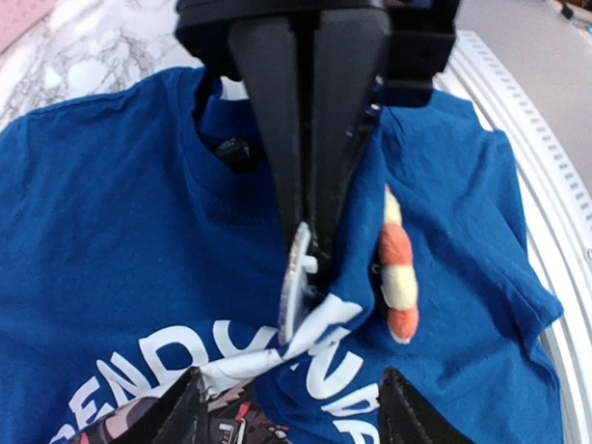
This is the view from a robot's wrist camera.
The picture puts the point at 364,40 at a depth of 8 cm.
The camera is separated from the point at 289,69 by 9 cm.
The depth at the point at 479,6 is 35 cm.
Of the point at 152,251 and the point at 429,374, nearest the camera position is the point at 429,374.
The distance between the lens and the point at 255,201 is 17 cm.
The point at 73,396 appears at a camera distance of 13 cm.
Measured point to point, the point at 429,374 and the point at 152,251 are 16 cm apart.
